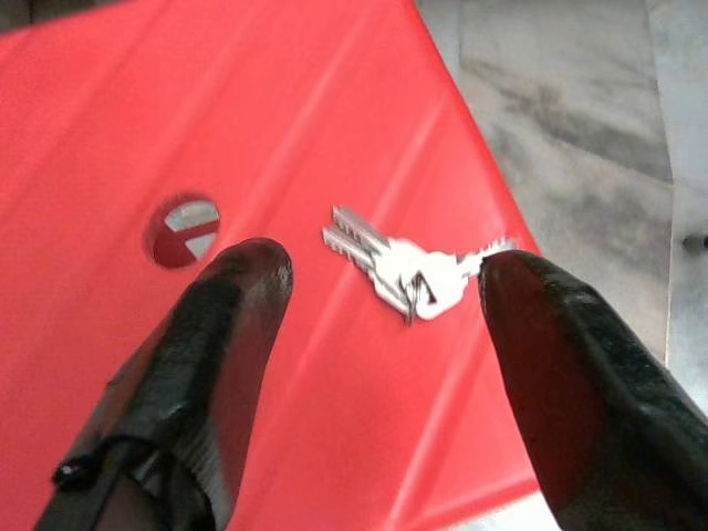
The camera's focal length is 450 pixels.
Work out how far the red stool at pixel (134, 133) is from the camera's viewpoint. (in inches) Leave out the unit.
7.3
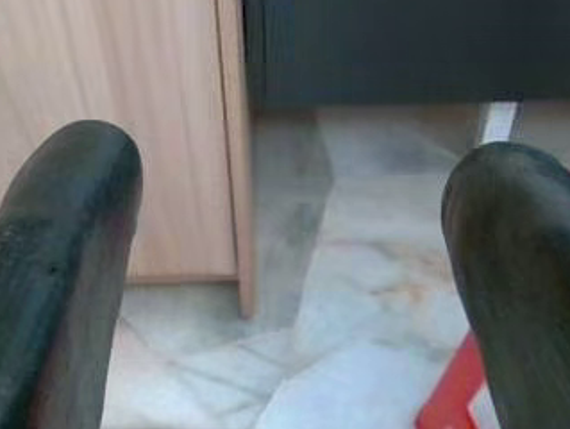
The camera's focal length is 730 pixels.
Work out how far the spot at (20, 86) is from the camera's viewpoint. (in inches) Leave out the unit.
27.4
